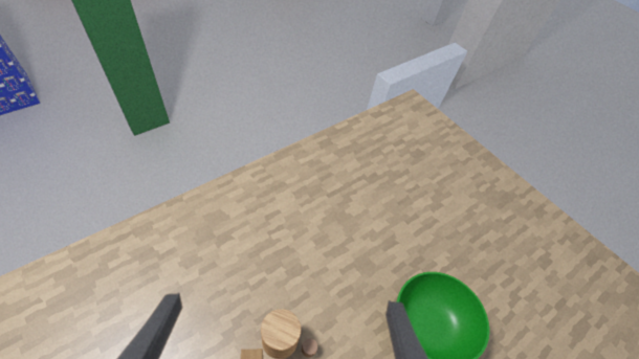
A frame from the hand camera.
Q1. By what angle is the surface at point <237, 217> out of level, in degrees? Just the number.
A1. 0

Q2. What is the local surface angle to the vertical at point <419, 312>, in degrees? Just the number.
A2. 88

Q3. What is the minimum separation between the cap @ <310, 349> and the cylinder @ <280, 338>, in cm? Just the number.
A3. 0.7

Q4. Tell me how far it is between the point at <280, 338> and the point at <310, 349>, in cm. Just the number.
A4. 5.6

